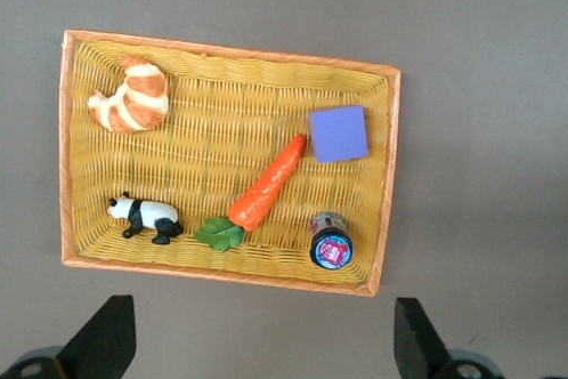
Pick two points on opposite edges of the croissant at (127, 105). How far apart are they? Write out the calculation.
True size ≈ 9.6 cm
Opposite edges: (108, 129), (159, 68)
Apparent size = √((159 − 108)² + (129 − 68)²) = 80 px
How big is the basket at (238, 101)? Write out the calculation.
True size ≈ 39.6 cm
Opposite edges: (59, 146), (393, 180)
Apparent size = √((393 − 59)² + (180 − 146)²) = 336 px
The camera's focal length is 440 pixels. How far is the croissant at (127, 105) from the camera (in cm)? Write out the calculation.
Distance from the camera = focal length × true size ÷ apparent size = 440 × 9.6 ÷ 80 = 52.8 cm
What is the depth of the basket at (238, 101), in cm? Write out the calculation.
Distance from the camera = focal length × true size ÷ apparent size = 440 × 39.6 ÷ 336 = 51.9 cm
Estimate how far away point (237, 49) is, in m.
0.51
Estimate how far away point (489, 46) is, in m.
0.58
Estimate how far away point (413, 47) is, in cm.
57.4
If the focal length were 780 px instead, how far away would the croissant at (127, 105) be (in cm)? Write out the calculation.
Distance from the camera = focal length × true size ÷ apparent size = 780 × 9.6 ÷ 80 = 93.6 cm
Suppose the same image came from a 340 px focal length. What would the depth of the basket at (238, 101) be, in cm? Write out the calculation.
Distance from the camera = focal length × true size ÷ apparent size = 340 × 39.6 ÷ 336 = 40.1 cm
